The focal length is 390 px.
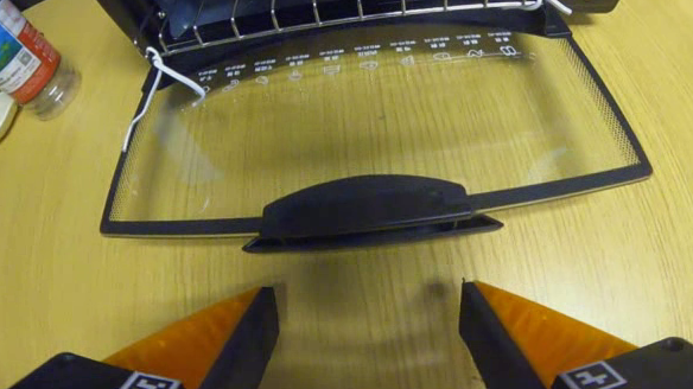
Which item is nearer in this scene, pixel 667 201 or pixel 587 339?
pixel 587 339

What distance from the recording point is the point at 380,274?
0.19 m

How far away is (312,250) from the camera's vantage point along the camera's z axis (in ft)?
0.64

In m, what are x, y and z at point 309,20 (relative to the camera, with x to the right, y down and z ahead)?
(-0.022, -0.111, 0.198)

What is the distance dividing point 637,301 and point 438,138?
159 millimetres

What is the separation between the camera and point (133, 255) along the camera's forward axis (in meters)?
0.22

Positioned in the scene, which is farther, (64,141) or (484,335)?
(64,141)

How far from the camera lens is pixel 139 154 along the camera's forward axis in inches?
9.39

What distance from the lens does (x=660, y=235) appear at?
170 mm

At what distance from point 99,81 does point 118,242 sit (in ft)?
0.57

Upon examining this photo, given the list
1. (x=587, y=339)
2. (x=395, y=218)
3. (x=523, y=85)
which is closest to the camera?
(x=587, y=339)

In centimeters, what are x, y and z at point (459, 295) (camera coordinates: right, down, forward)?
(5.5, 5.9, 18.3)

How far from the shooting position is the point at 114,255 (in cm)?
21.8

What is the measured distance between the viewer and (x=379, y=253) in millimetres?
198

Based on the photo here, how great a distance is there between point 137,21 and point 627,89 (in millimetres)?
324

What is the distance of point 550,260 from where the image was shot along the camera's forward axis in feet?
0.59

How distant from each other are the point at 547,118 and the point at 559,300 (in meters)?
0.12
